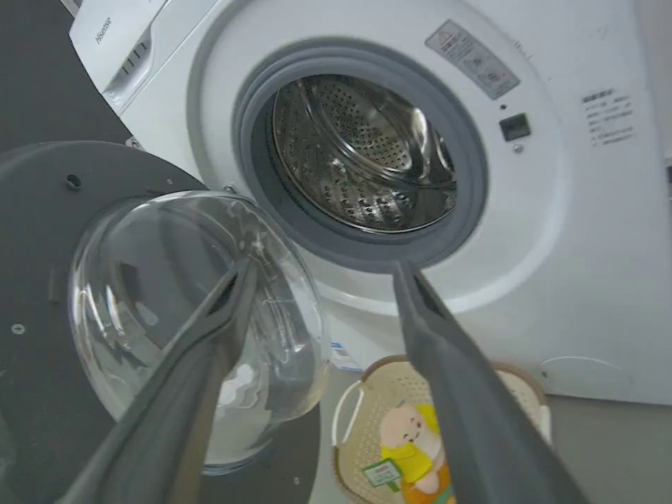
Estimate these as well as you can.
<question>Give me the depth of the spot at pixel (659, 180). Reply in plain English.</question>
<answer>The camera sees the spot at pixel (659, 180) at a depth of 279 mm.</answer>
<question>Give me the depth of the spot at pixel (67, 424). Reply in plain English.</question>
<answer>The camera sees the spot at pixel (67, 424) at a depth of 206 mm.</answer>
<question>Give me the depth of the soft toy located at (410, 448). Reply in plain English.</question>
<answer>The camera sees the soft toy located at (410, 448) at a depth of 504 mm.</answer>
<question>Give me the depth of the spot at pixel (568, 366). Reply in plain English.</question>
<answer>The camera sees the spot at pixel (568, 366) at a depth of 489 mm.</answer>
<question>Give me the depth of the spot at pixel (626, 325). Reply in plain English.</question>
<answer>The camera sees the spot at pixel (626, 325) at a depth of 396 mm.</answer>
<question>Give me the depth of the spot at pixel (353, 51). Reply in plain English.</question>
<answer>The camera sees the spot at pixel (353, 51) at a depth of 319 mm.</answer>
